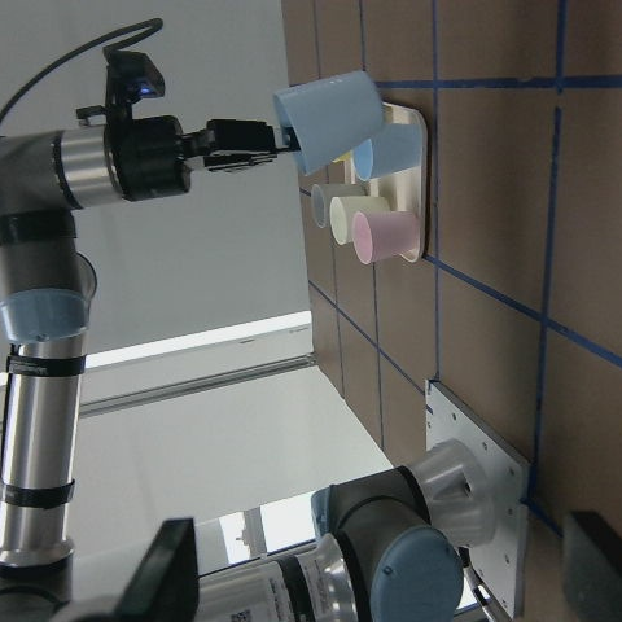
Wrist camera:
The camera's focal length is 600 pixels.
1. Aligning with the pale blue cup at [336, 110]. Lateral correction? Vertical correction? Answer in a sentence.
Aligning the claw with the pale blue cup at [336, 110] in the gripper's frame takes 0.9cm left and 19.2cm up.
2. How much reach is still needed along the approach axis to get level with the pale blue cup at [336, 110]? Answer in a sentence.
Ignoring sideways offset, the pale blue cup at [336, 110] is ahead of the fingertips along the gripper's axis by 39.4cm.
